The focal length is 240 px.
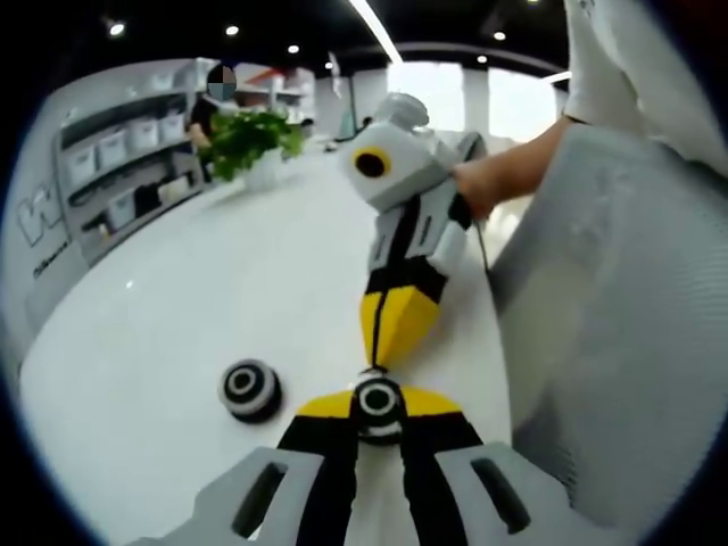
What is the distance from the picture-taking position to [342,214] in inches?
16.22

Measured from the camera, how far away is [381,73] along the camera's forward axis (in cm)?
372.4

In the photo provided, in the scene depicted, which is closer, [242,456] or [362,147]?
[242,456]

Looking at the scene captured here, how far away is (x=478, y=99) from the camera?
357.8 centimetres

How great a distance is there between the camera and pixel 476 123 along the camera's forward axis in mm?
3885

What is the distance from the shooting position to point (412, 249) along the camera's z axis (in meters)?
0.151

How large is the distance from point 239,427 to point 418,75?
5.631 metres

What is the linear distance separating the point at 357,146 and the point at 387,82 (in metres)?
5.467

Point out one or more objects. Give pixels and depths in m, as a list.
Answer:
- potted plant (250, 142): 0.563 m

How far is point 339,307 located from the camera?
215 mm

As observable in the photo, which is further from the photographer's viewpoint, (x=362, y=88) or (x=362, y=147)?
(x=362, y=88)

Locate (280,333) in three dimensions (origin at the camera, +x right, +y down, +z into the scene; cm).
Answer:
(-7.7, 4.6, 19.1)

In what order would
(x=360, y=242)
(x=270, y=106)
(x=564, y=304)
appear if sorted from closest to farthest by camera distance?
(x=564, y=304), (x=360, y=242), (x=270, y=106)

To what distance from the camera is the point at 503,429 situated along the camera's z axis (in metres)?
0.110

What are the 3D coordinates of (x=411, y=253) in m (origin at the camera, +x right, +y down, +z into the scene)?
(0.025, -0.016, 0.150)

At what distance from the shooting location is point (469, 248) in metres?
0.287

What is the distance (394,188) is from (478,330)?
0.130m

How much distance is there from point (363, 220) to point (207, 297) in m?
0.259
